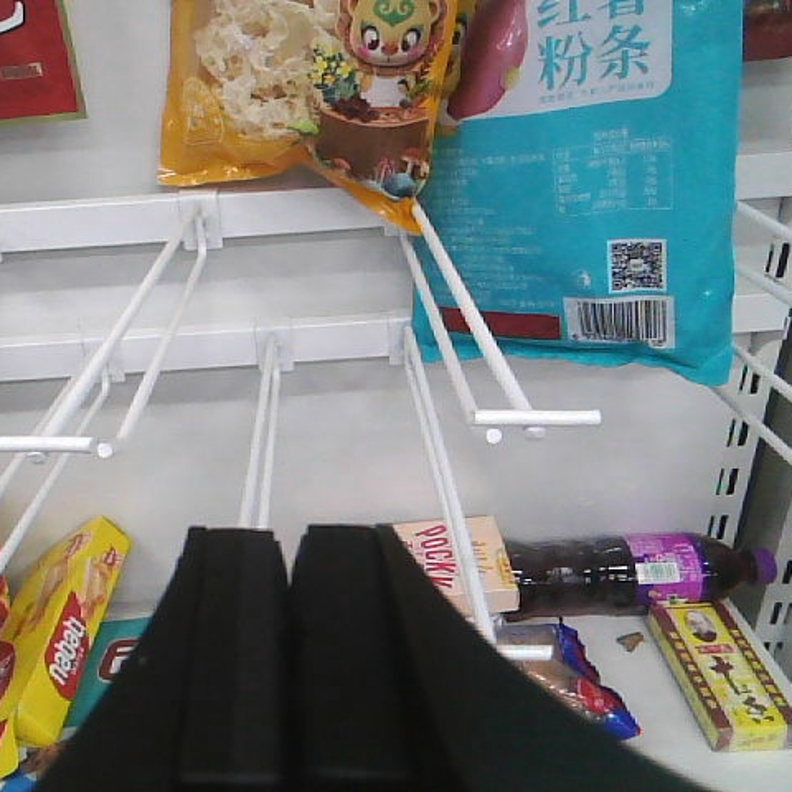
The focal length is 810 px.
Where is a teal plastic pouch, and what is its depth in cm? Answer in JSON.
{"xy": [578, 198], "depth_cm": 43.8}
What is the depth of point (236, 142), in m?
0.484
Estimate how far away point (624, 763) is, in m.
0.066
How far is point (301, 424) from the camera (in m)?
0.646
